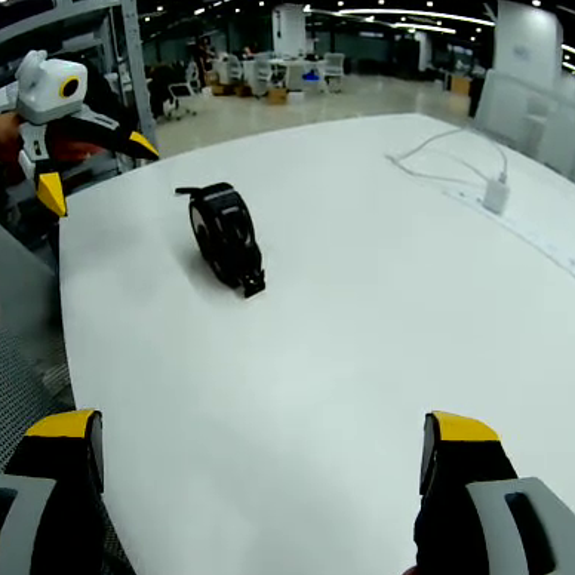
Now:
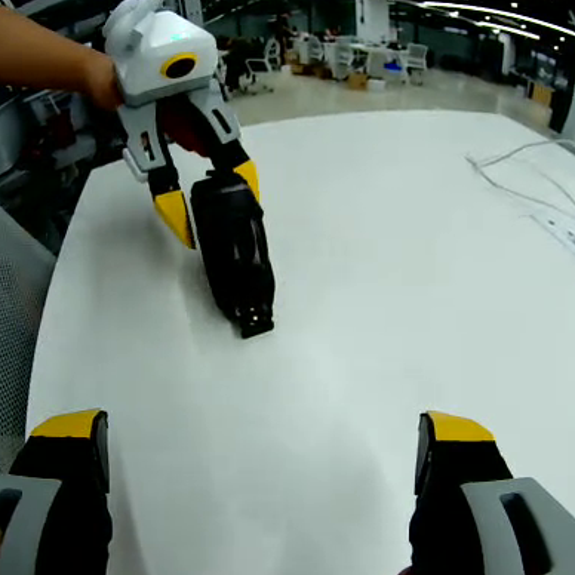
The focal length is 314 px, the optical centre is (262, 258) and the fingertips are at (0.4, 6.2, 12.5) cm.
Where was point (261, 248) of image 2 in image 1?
[251, 232]
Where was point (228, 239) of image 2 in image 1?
[234, 224]
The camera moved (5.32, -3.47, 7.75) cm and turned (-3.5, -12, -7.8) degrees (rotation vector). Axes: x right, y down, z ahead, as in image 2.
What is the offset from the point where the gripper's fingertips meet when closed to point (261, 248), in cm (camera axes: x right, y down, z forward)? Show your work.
In image 1: (251, 232)
Lens distortion: small
Without the rotation = (251, 232) rotated by (3.5, 12, 7.8) degrees = (322, 215)
Shift in x = 322 - 261 = 61 px
Pixels from centre = 322 - 262 = 60 px
Depth = (focal length × move right - pixels from centre × move ahead) / shift = (314 × 5.32 - 60 × 7.75) / 61 = (1670.48 - 465) / 61 = 1205.48 / 61 = 19.8 cm
Right of the camera = (x - centre x) × depth / focal length = (261 - 262) × 19.8 / 314 = -0.1 cm
Down from the camera = (y - centre y) × depth / focal length = (248 - 258) × 19.8 / 314 = -0.6 cm
Offset = (right, down, depth) - fingertips = (-0.1, -0.6, 19.8) - (0.4, 6.2, 12.5) = (-0.5, -6.8, 7.3) cm
Is that point where the fingertips would close? no
